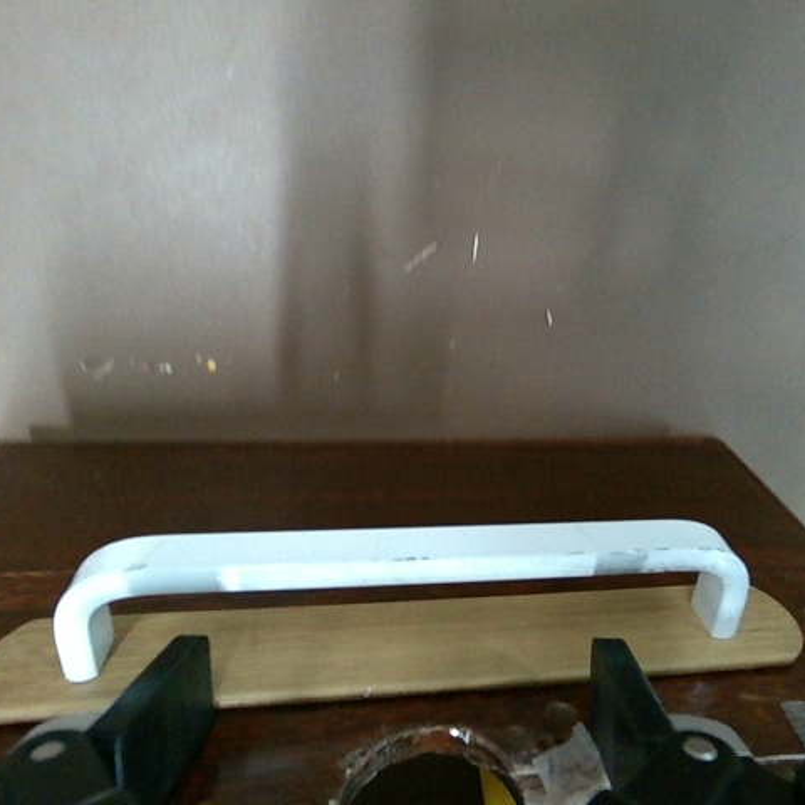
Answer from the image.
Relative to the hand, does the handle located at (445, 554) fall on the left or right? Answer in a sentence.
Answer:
Relative to my fingers, the handle located at (445, 554) is on my right.
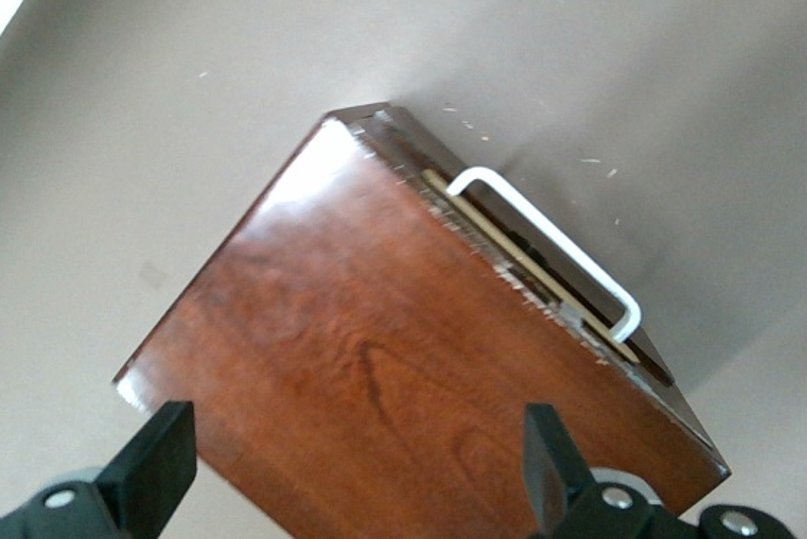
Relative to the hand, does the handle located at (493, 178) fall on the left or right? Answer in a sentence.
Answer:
Relative to my fingers, the handle located at (493, 178) is on my right.
